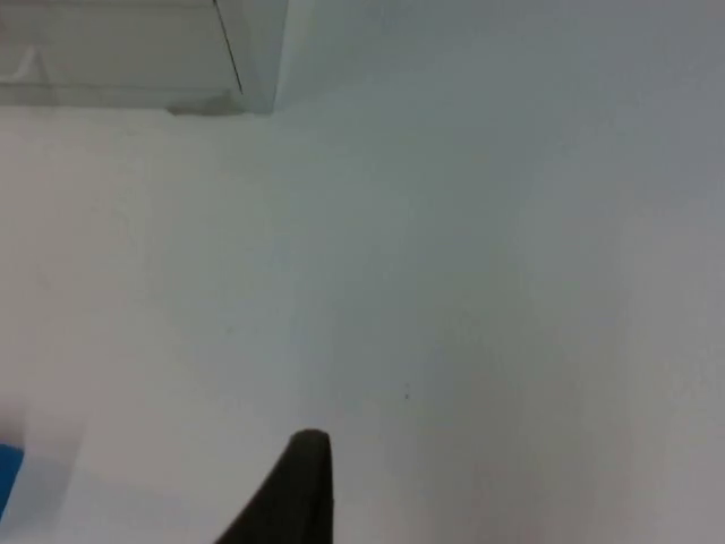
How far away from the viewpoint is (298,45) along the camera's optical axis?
0.49 metres

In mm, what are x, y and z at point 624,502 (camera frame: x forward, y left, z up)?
(366, -138, -111)

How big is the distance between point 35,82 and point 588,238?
371 millimetres

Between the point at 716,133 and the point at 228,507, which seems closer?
the point at 228,507

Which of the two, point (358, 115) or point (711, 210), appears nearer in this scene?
point (711, 210)

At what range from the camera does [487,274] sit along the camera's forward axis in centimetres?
41.8

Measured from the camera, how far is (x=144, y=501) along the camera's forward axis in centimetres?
37.6

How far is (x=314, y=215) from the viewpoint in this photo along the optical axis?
439 mm

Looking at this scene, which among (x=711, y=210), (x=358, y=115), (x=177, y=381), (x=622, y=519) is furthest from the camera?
(x=358, y=115)

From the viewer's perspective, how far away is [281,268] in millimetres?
425

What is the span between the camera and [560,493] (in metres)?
0.37

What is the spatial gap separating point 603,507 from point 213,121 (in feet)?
1.11

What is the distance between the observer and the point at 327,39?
1.623ft

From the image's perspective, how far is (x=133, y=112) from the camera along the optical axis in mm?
476

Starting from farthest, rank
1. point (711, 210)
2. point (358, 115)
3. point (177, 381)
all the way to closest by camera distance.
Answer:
point (358, 115), point (711, 210), point (177, 381)

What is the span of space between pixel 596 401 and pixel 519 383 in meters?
0.04

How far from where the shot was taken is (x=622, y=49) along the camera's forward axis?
480 millimetres

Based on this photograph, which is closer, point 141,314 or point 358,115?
point 141,314

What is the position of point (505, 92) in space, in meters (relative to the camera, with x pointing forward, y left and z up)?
(0.470, -0.098, 0.135)

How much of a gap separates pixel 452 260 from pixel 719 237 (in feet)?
0.53

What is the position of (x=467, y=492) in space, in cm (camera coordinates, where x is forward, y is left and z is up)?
(37.1, -5.7, -10.7)

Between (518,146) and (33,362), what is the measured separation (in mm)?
327

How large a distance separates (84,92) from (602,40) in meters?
0.35
